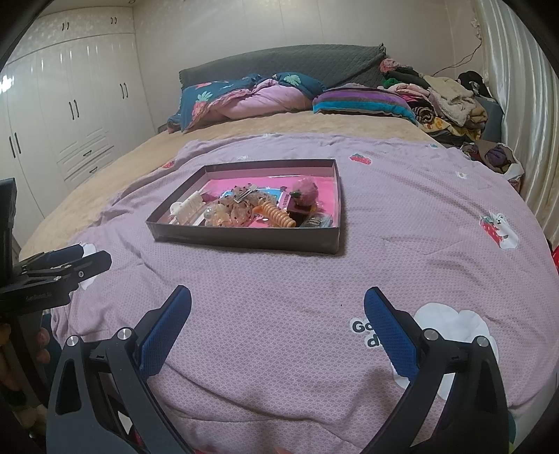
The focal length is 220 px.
Q1. how far apart the pink pompom at pixel (307, 190) and the spot at (224, 123)
Roughly is fine.
A1. 49 inches

Q2. how far apart the orange spiral clip at pixel (278, 215) and the shallow dark box at pixel (245, 241)
Roughly is fine.
A2. 2 inches

Q3. how far apart the spot at (351, 55) and the spot at (339, 200)
Roughly is fine.
A3. 81 inches

Q4. how far apart the spot at (341, 99) and the spot at (155, 314)
Roughly is fine.
A4. 51 inches

Q5. how far apart the spot at (318, 361) and the spot at (333, 174)
Roughly is fine.
A5. 14 inches

